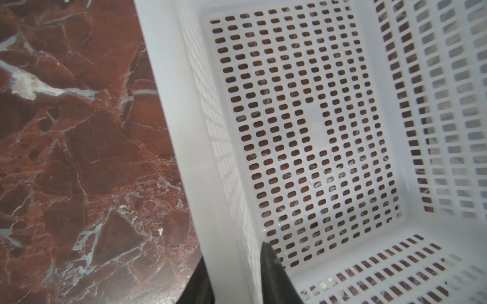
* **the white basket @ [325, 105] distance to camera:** 0.194 m
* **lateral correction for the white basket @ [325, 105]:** right 0.102 m
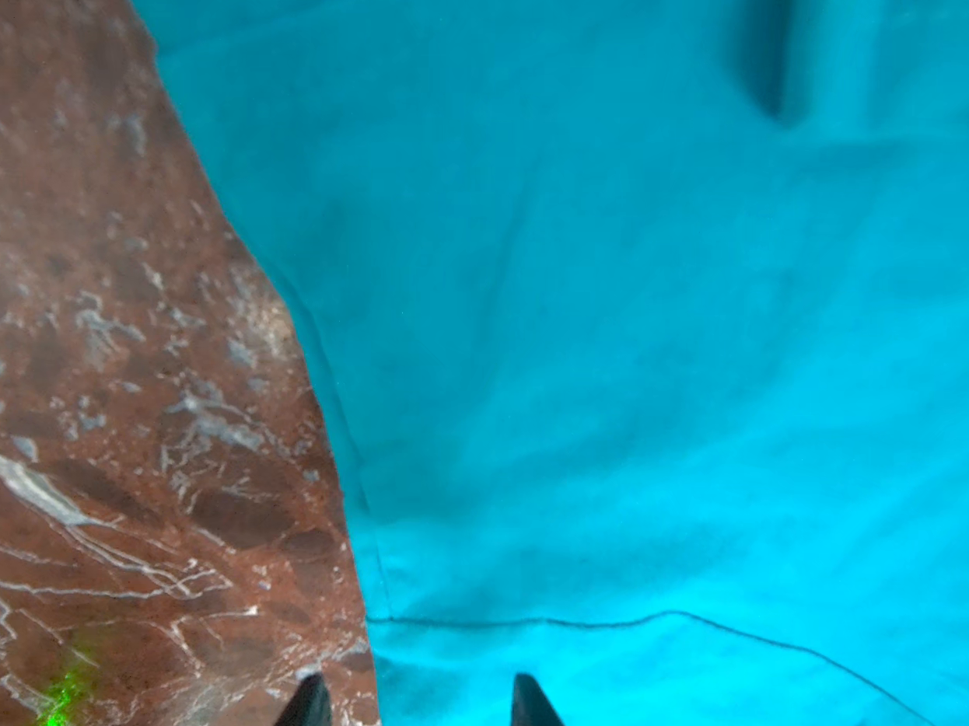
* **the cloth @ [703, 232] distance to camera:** 0.073 m
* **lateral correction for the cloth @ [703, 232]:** right 0.041 m
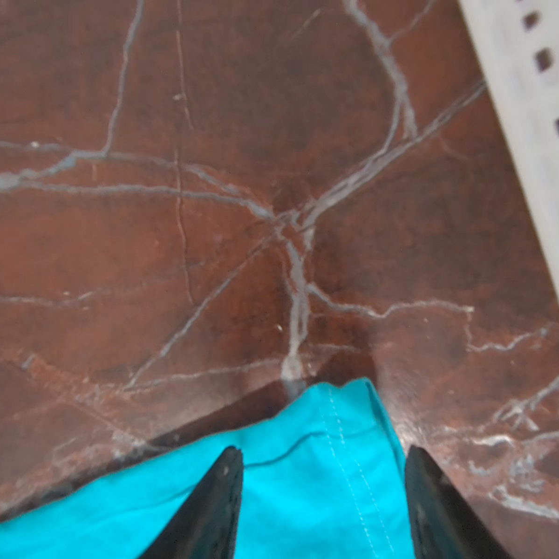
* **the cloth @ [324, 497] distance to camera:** 0.113 m
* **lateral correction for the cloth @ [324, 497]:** right 0.002 m
